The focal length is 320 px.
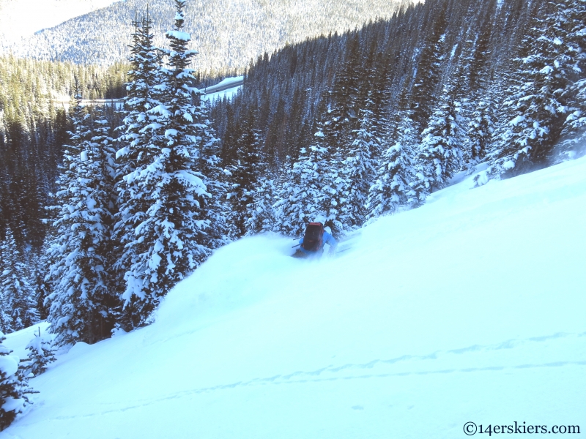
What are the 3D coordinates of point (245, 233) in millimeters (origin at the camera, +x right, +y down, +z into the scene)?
(-3708, 1121, 25031)

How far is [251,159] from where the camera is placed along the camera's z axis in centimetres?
2602

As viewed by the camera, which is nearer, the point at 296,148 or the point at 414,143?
the point at 414,143

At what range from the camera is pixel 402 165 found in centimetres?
2220

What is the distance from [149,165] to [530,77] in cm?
2311

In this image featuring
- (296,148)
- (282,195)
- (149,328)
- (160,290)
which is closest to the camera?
(149,328)

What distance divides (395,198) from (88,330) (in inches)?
808

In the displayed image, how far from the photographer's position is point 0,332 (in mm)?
9547

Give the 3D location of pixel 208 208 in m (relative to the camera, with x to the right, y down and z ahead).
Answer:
(-4.59, -0.62, 17.30)

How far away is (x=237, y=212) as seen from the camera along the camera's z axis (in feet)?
86.6

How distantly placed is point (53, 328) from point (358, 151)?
22.0m

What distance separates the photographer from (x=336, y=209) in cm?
2073

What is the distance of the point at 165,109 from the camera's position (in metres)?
14.7

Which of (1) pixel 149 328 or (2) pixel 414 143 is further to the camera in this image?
(2) pixel 414 143

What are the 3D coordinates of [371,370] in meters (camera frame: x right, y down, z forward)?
(1.05, 2.04, 4.31)

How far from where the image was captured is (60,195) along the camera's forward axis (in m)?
16.7

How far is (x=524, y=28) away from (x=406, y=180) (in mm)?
65721

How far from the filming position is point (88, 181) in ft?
53.8

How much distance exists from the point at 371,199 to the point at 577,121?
1196 centimetres

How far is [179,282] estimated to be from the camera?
45.4 ft

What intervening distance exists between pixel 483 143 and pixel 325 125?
60.1 ft

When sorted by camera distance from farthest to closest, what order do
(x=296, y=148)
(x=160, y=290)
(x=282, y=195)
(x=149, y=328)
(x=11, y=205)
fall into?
1. (x=11, y=205)
2. (x=296, y=148)
3. (x=282, y=195)
4. (x=160, y=290)
5. (x=149, y=328)
